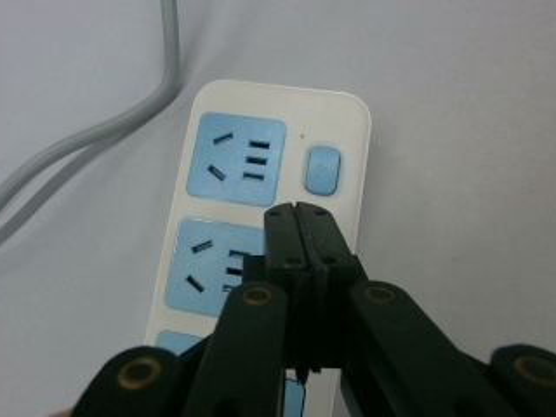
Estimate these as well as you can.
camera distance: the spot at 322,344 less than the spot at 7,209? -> Yes
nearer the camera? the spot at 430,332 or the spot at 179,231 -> The spot at 430,332
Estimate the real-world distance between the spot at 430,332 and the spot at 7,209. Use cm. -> Approx. 19.8 centimeters
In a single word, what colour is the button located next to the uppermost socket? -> Blue
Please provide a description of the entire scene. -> A white power strip with light blue socket panels and a blue button lies on a plain, pale surface. A black gripper with its jaws together extends from the bottom of the view and covers part of the strip. A grey cable curves across the upper left.
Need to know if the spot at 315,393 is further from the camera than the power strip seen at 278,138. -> No
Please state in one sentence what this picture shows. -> The picture shows a black robotic gripper positioned over a white power strip with blue sockets on a pale surface.
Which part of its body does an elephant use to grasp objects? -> Its trunk
